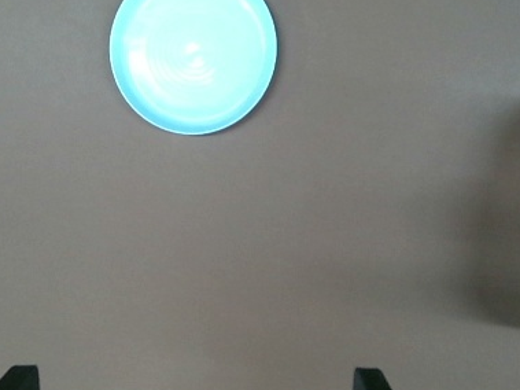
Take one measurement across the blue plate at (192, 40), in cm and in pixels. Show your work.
Physical size ≈ 18.4 cm
Edge pixels: (110, 48), (276, 48)
Apparent size = 276 − 110 = 166 px
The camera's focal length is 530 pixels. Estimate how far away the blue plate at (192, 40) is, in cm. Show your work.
Depth = focal length × physical size / apparent size = 530 × 18.4 / 166 = 58.7 cm
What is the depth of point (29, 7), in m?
0.611
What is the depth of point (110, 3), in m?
0.601
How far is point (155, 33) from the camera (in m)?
0.594
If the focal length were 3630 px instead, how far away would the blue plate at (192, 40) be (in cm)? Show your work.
Depth = focal length × physical size / apparent size = 3630 × 18.4 / 166 = 402.4 cm
